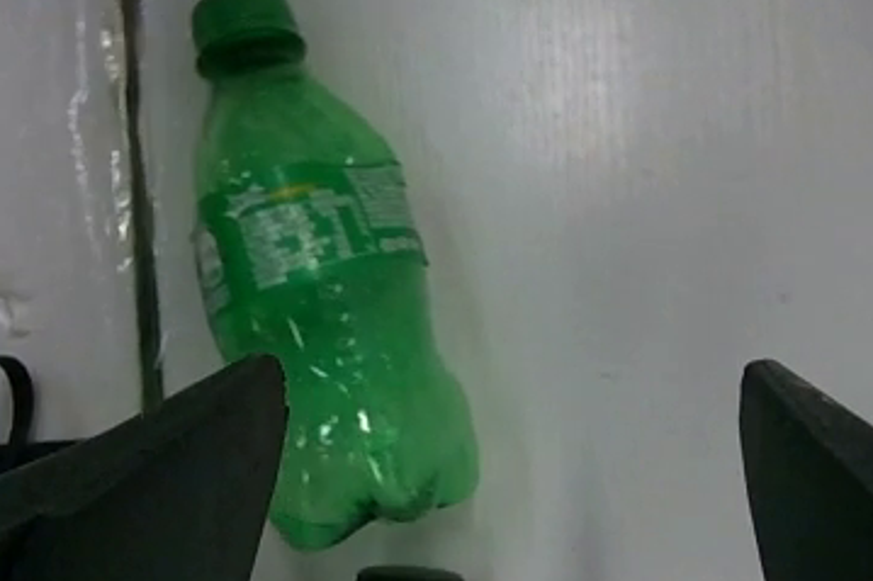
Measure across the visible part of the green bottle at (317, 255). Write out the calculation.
Actual size ≈ 5.8 cm
Edges: (201, 288), (414, 228)
Size in pixels = √((414 − 201)² + (288 − 228)²) = 221 px
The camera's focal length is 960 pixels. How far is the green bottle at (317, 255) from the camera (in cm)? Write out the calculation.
Depth = focal length × actual size ÷ size in pixels = 960 × 5.8 ÷ 221 = 25.2 cm
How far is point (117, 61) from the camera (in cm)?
29.4
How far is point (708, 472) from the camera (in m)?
0.299
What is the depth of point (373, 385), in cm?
24.7
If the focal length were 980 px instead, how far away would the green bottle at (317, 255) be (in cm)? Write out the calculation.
Depth = focal length × actual size ÷ size in pixels = 980 × 5.8 ÷ 221 = 25.7 cm
